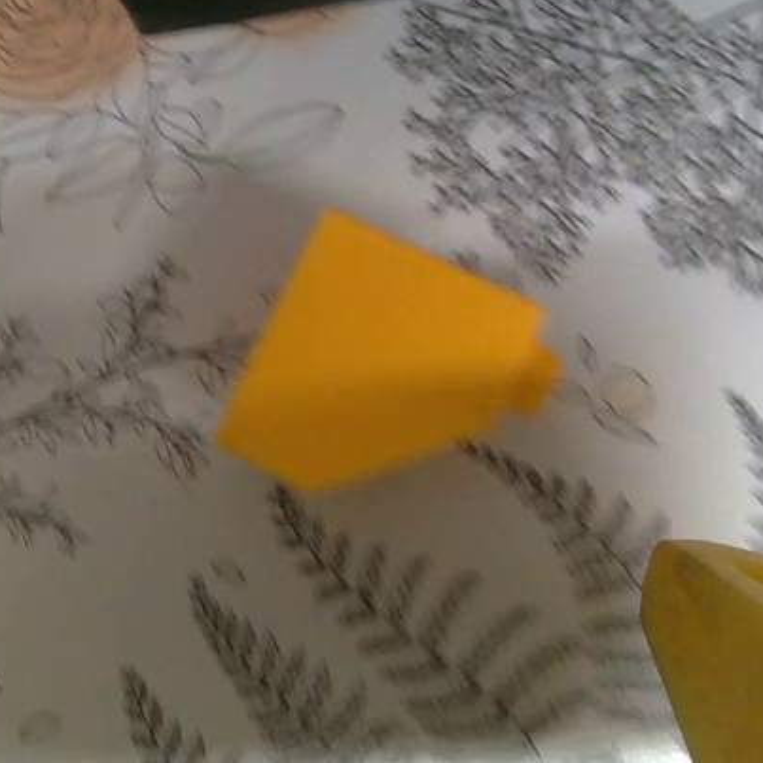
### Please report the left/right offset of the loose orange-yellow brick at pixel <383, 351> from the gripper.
right: 1.0 cm

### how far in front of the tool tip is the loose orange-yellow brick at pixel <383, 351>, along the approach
0.6 cm

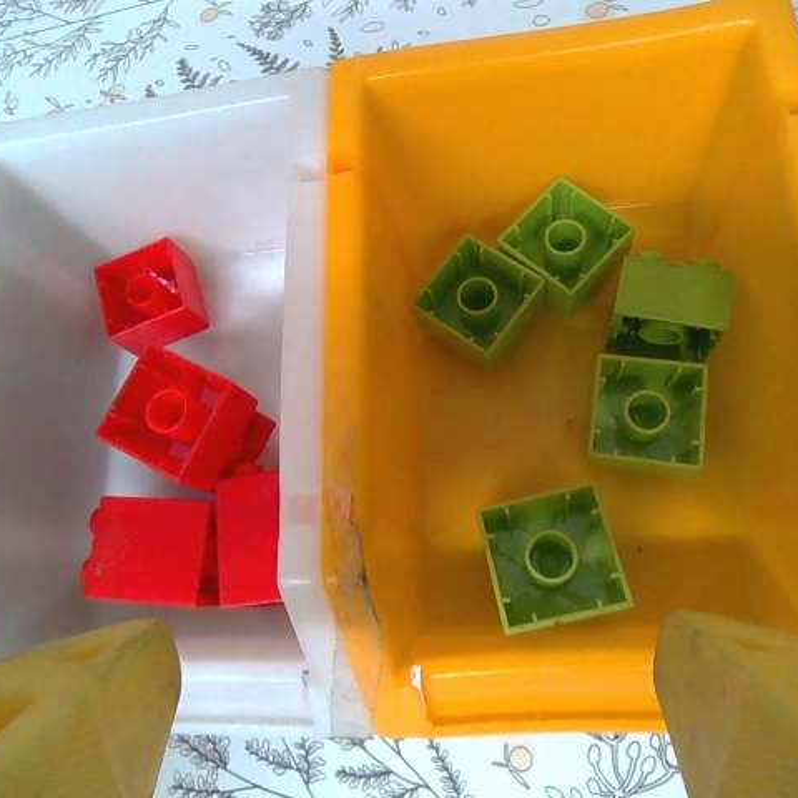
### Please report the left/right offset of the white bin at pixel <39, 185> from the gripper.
left: 12.1 cm

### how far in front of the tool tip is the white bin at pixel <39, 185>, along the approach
15.1 cm

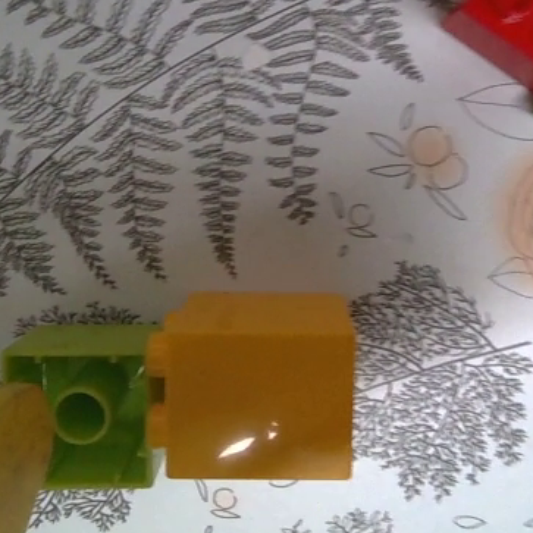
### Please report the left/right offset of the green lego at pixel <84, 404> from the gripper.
left: 5.4 cm

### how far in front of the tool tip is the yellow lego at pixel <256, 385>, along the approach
1.6 cm

